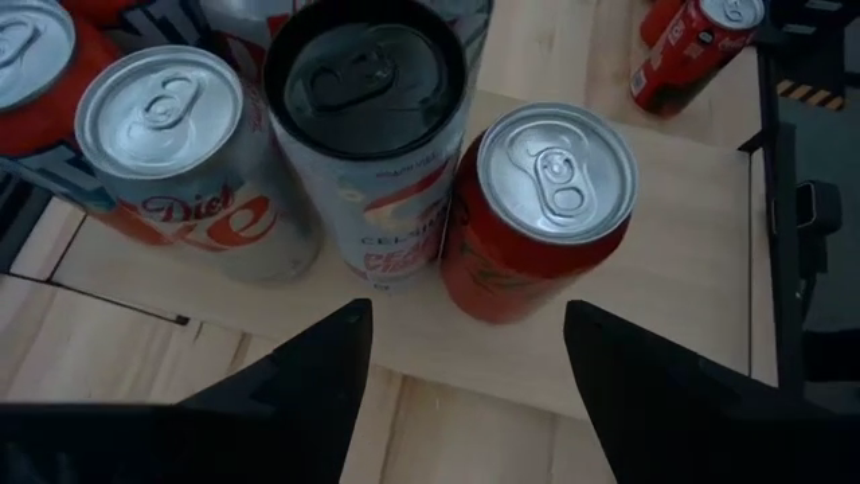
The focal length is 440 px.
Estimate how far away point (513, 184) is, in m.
0.143
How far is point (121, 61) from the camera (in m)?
0.144
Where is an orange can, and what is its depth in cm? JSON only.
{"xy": [58, 53], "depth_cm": 15.2}
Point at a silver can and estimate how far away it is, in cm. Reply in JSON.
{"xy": [183, 155], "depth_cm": 13.5}
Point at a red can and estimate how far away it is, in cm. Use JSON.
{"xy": [706, 35], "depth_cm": 37.5}
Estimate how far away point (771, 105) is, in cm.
48.8
